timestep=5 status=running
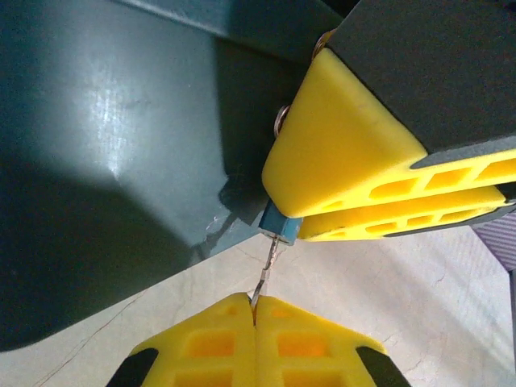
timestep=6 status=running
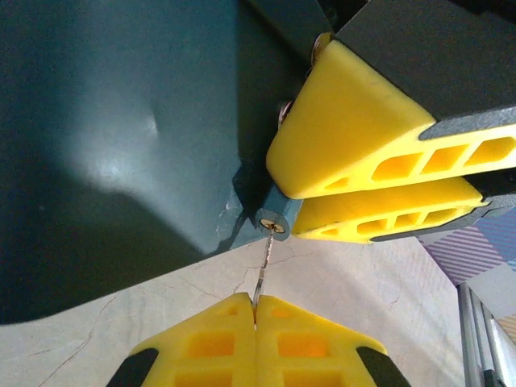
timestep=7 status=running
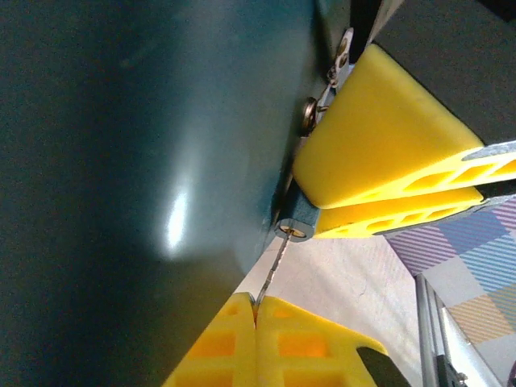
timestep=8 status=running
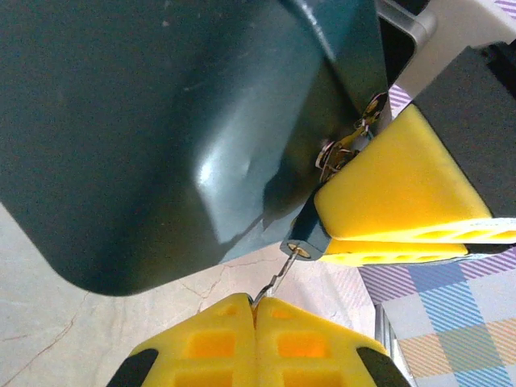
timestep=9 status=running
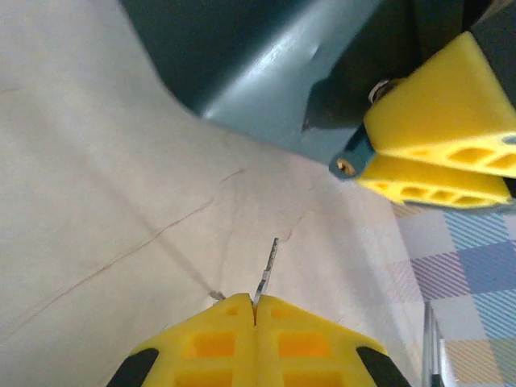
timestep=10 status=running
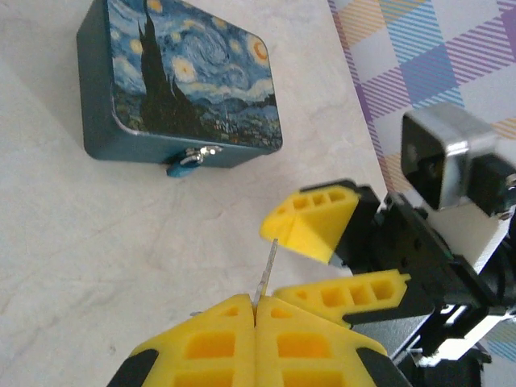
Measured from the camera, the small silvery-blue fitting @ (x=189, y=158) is 28.7 centimetres away.
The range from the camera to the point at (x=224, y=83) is 28.7 centimetres.
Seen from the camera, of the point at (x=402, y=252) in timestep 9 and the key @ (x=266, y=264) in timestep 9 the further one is the point at (x=402, y=252) in timestep 9.
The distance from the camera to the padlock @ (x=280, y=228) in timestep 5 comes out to 8.6 centimetres.
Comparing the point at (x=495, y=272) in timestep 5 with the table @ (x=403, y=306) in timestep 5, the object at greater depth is the point at (x=495, y=272) in timestep 5.
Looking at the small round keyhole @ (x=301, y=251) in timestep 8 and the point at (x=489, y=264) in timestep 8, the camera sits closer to the small round keyhole @ (x=301, y=251) in timestep 8.
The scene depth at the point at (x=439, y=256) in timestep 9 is 61.9 centimetres.
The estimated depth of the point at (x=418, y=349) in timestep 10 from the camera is 16.2 centimetres.
